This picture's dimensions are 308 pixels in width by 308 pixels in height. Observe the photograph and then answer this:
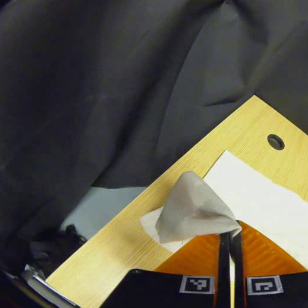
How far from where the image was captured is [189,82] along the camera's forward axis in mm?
489

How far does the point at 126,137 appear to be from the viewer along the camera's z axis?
0.72m

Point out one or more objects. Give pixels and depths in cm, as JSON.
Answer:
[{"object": "white trousers", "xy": [302, 223], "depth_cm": 27.8}]

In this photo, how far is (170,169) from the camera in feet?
1.12

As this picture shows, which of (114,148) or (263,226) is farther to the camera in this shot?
(114,148)

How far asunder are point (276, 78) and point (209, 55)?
0.20 meters

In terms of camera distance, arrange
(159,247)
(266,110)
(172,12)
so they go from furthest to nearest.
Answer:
(266,110) > (172,12) > (159,247)

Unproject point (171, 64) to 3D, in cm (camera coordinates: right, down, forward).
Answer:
(3.1, -27.8, 47.7)

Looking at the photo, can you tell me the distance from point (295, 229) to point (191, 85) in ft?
1.59

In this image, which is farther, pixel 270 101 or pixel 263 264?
pixel 270 101

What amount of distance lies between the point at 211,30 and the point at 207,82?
167mm

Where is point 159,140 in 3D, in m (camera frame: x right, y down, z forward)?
(0.018, -0.055, 0.704)

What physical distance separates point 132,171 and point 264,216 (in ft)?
2.24

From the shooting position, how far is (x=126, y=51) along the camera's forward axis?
0.41 metres

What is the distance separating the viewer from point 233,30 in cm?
35.0

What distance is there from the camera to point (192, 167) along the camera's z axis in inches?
13.52

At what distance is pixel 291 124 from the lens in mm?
445

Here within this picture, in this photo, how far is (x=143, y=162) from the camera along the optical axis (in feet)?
2.75
